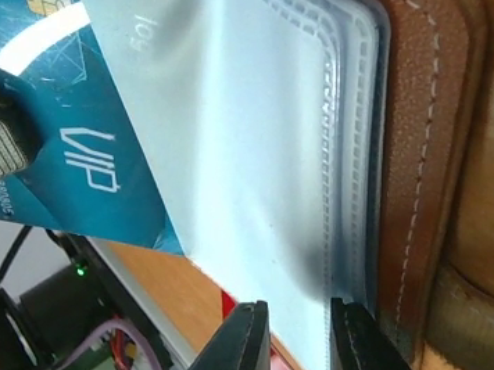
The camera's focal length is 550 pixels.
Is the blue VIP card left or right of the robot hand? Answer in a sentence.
The blue VIP card lies to the gripper's left.

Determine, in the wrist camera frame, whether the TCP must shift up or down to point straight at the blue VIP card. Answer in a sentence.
In this camera frame, the fingers aim at the blue VIP card once they move up.

